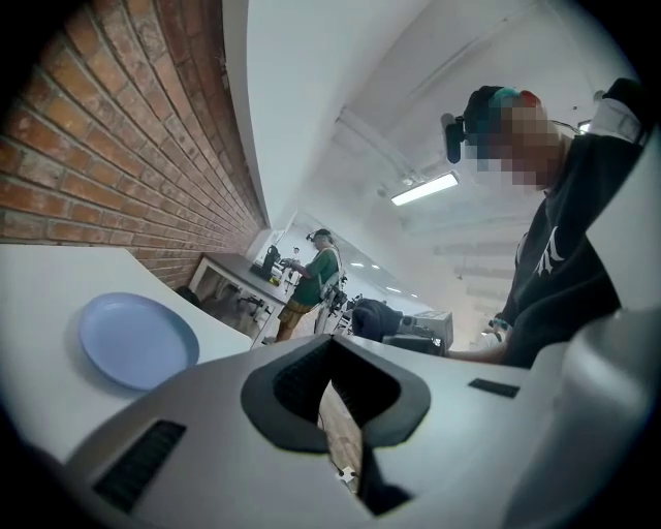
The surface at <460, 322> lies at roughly 3.96 m from the camera.
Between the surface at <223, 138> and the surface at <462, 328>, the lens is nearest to the surface at <223, 138>.
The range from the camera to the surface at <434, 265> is 3.79 m.
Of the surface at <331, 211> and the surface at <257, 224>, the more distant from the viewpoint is the surface at <331, 211>.
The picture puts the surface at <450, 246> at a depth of 3.26 m.
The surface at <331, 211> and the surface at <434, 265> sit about 3.10 m from each other.
